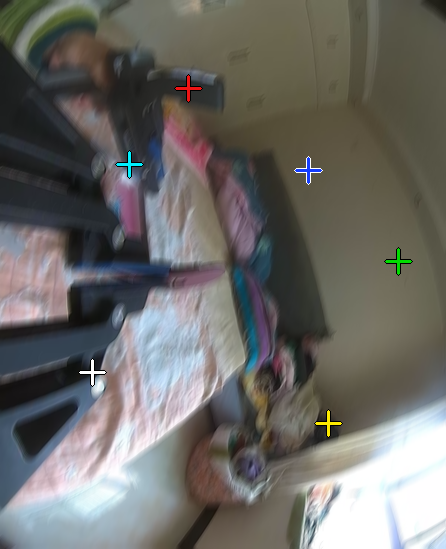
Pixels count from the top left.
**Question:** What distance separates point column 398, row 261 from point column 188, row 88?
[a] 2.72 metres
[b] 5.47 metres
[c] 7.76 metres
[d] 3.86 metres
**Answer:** a

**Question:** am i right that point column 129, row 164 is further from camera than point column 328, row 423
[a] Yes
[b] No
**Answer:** b

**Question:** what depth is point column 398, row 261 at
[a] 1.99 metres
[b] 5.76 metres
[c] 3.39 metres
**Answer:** a

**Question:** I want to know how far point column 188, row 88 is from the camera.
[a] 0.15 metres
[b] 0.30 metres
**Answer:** a

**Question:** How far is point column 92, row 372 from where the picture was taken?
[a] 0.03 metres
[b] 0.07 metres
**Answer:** b

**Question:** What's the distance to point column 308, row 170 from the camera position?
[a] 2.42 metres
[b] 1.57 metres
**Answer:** a

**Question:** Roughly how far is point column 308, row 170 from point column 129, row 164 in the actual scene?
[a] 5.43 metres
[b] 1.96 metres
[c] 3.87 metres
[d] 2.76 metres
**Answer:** d

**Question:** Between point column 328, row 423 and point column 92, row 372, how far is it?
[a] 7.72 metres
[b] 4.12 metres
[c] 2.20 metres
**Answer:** c

